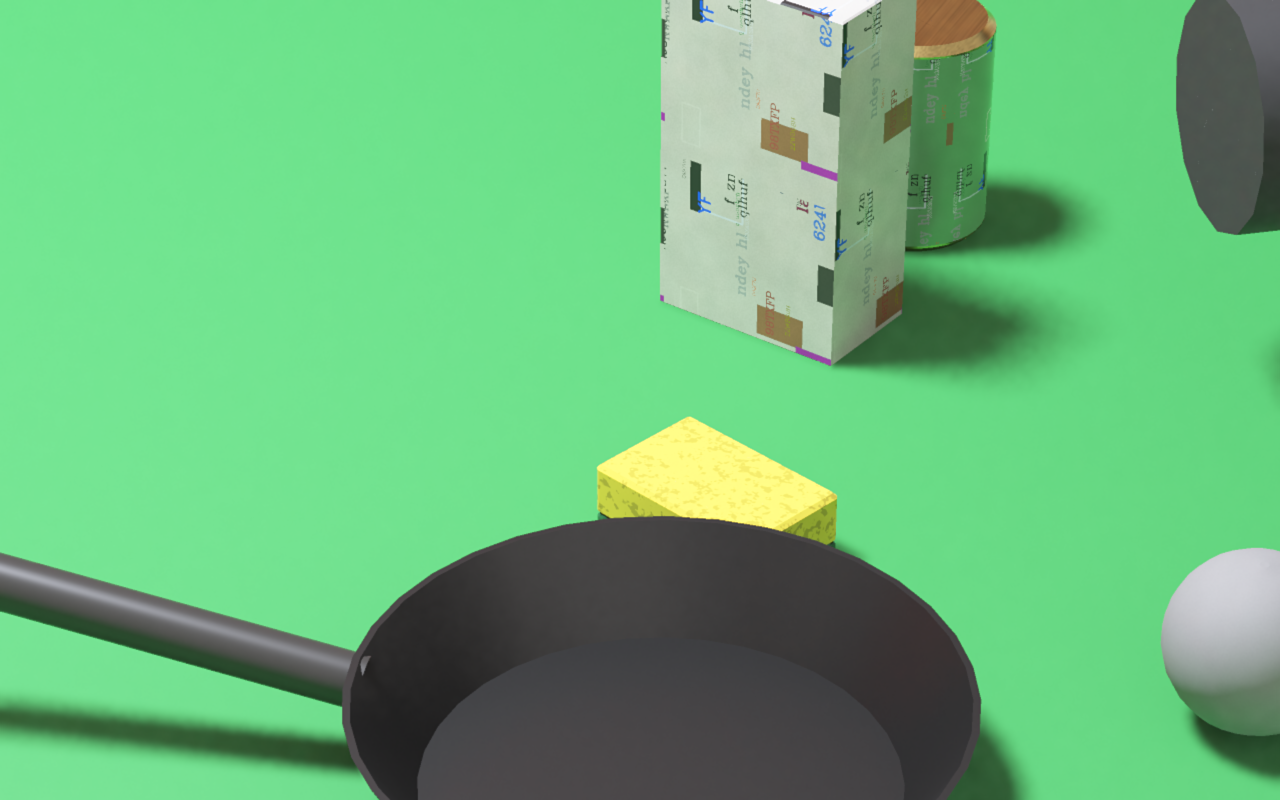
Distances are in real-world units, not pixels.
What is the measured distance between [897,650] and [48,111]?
0.649 m

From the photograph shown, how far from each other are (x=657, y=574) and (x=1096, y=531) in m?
0.201

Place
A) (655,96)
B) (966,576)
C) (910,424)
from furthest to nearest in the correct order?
1. (655,96)
2. (910,424)
3. (966,576)

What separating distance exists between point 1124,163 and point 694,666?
0.484m

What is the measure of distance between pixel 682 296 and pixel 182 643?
1.268ft

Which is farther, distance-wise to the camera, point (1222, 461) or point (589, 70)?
point (589, 70)

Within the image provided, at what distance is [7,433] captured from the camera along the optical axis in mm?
1562

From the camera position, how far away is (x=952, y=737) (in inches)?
52.13

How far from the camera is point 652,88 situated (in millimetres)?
1845

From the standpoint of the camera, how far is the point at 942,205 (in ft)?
5.529

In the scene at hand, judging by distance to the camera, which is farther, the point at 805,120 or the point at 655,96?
the point at 655,96

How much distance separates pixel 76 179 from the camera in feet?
5.776

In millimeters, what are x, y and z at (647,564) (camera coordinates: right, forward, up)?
(3, 1426, -66)

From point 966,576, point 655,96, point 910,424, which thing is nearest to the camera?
point 966,576

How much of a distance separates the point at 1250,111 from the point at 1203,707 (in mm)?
272

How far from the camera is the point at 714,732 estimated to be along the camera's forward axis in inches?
54.09

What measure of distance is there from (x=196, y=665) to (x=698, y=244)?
1.247ft

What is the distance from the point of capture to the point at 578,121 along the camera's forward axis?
181.4 cm

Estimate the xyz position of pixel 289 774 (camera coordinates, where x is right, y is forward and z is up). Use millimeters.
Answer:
(-135, 1358, -144)

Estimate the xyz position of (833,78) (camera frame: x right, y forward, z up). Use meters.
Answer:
(0.084, 1.535, 0.140)

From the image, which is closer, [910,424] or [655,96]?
[910,424]

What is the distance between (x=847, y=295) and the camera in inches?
63.04

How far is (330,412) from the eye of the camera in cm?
157.8
